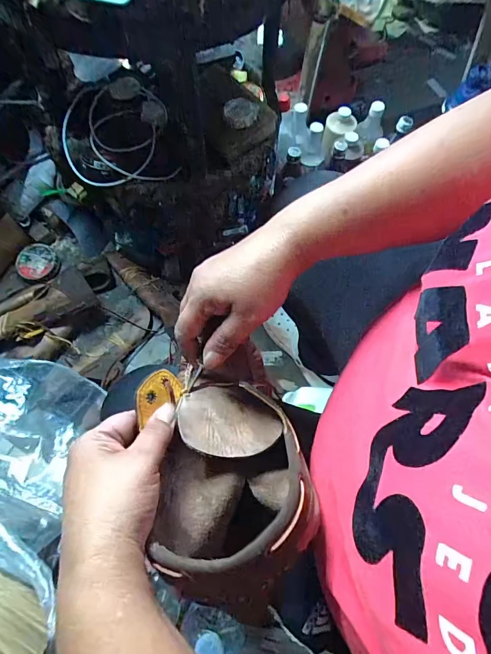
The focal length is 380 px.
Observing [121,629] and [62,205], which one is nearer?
[121,629]

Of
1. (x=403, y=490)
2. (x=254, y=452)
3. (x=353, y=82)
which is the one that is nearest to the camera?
(x=403, y=490)

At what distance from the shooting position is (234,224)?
2.780 feet

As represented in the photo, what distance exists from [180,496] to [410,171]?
0.286 m

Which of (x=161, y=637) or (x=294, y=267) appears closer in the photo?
(x=161, y=637)

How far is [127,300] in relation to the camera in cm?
84.9

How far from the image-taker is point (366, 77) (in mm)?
1171

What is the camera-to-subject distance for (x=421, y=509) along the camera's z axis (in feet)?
0.499

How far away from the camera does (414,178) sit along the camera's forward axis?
26.8 cm

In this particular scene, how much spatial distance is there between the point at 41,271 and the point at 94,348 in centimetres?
24.5

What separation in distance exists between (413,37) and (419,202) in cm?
125.0

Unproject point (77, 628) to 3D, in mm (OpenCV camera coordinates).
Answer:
(-81, 146, 183)

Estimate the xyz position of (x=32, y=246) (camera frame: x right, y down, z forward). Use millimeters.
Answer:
(-493, -185, 875)

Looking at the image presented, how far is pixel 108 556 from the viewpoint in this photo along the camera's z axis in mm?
202

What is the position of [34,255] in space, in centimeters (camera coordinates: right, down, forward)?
(-48.3, -16.4, 86.8)

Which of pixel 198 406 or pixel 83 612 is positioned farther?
pixel 198 406

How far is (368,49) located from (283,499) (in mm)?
1240

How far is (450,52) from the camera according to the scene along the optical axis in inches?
49.44

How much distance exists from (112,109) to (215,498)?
0.698 meters

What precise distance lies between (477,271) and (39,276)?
0.897 meters

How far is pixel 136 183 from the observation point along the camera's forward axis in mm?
617

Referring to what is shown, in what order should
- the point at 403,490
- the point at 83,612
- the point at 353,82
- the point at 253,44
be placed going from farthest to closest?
the point at 353,82
the point at 253,44
the point at 83,612
the point at 403,490

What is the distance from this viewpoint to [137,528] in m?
0.219
